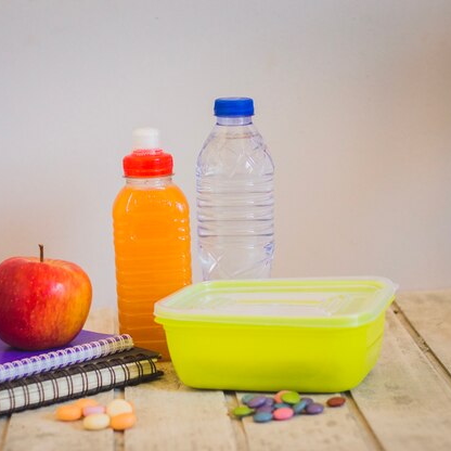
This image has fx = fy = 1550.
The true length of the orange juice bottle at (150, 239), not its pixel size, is 16.8 cm.
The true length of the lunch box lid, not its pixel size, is 17.5 cm.
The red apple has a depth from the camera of 111.1 cm.
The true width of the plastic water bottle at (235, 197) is 6.1 cm.
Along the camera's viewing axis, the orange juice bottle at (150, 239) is 118.3 cm out.
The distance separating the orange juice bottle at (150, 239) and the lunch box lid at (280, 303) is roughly 11.6 cm.
